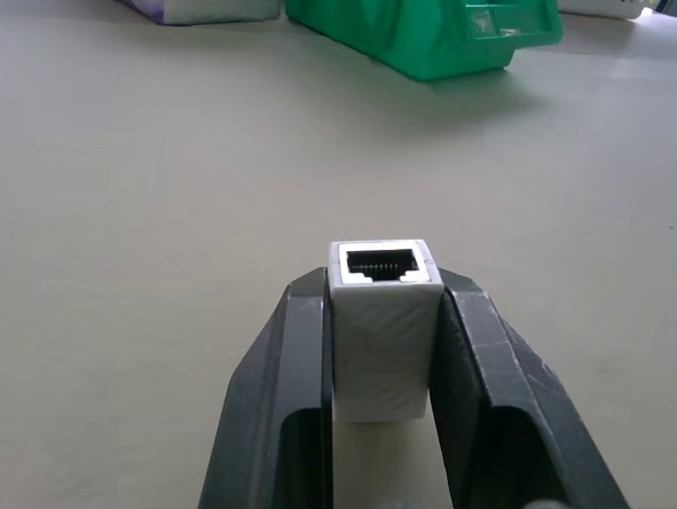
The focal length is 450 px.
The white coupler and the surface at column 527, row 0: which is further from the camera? surface at column 527, row 0
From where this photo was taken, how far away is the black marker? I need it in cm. not in the image
